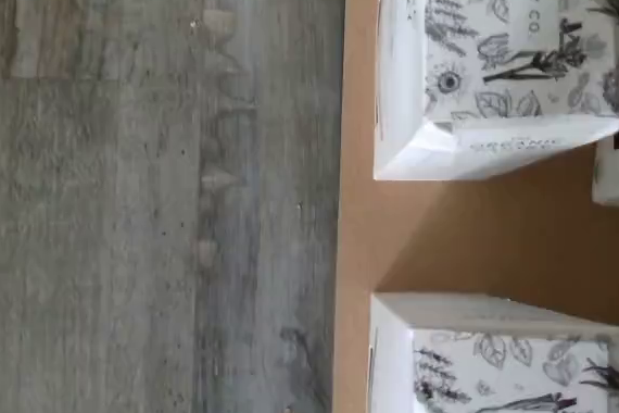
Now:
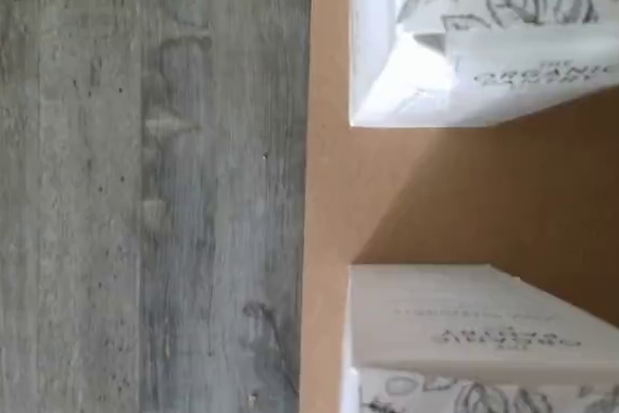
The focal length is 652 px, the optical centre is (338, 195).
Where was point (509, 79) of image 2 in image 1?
[493, 148]
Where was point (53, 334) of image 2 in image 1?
[121, 355]
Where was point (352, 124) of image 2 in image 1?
[375, 178]
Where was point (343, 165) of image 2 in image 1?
[368, 211]
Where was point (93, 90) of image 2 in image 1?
[161, 152]
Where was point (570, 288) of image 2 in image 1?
[552, 311]
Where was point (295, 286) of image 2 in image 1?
[324, 315]
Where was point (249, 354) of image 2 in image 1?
[284, 373]
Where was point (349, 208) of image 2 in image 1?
[372, 245]
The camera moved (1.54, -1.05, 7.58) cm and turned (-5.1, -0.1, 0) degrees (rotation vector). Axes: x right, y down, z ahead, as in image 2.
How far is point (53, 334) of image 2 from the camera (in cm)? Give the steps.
Same point in image 1: (121, 355)
Lens distortion: small
Corrected for the turn = (121, 355) rotated by (5.1, 0.1, 0) degrees = (126, 295)
Disparity in x = 126 - 53 = 73 px
Pixels from centre = 126 - 338 = -212 px
Depth = (focal length × move right - pixels from centre × move ahead) / disparity = (652 × 1.54 - (-212) × 7.58) / 73 = (1004.08 - (-1606.96)) / 73 = 2611.04 / 73 = 35.8 cm
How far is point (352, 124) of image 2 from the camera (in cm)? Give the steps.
Same point in image 1: (375, 178)
Lens distortion: small
Corrected for the turn = (375, 178) rotated by (5.1, 0.1, 0) degrees = (376, 120)
Disparity in x = 376 - 352 = 24 px
Pixels from centre = 376 - 338 = 38 px
Depth = (focal length × move right - pixels from centre × move ahead) / disparity = (652 × 1.54 - 38 × 7.58) / 24 = (1004.08 - 288.04) / 24 = 716.04 / 24 = 29.8 cm
